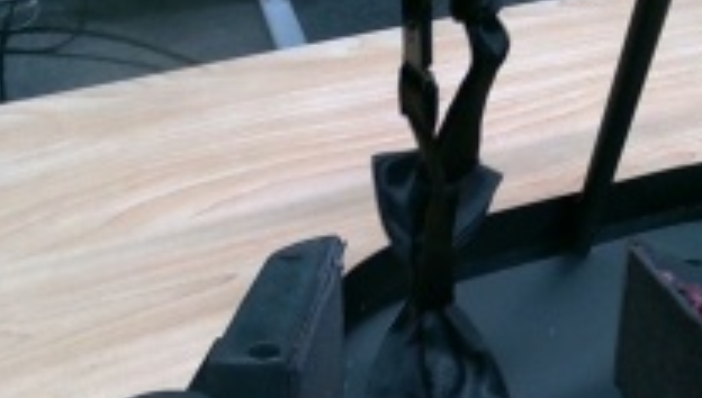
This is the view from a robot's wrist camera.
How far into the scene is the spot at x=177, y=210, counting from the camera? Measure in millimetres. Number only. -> 377
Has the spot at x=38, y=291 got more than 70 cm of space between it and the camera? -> No
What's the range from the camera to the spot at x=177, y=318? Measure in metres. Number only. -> 0.328
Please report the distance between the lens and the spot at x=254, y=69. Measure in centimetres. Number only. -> 46.3
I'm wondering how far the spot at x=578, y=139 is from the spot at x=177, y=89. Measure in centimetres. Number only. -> 23.7
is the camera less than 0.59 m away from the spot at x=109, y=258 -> Yes
